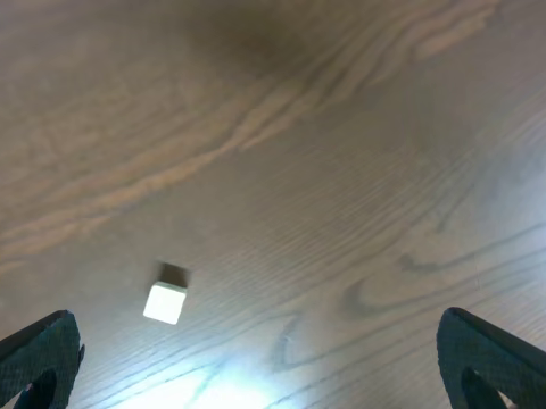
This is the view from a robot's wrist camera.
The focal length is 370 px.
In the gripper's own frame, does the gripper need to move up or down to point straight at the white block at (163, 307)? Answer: Down
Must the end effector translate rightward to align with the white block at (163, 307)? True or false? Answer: False
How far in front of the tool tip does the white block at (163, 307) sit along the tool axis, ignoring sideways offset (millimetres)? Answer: 198 mm
